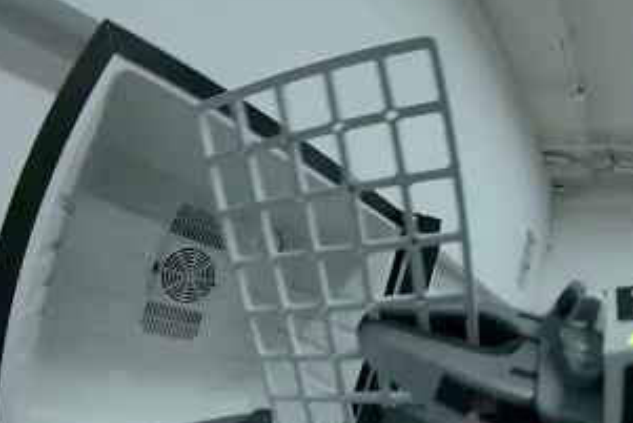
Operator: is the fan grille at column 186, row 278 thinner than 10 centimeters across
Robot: Yes.
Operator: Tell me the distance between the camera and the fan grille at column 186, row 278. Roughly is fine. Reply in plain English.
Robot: The fan grille at column 186, row 278 sits about 44 centimeters away.
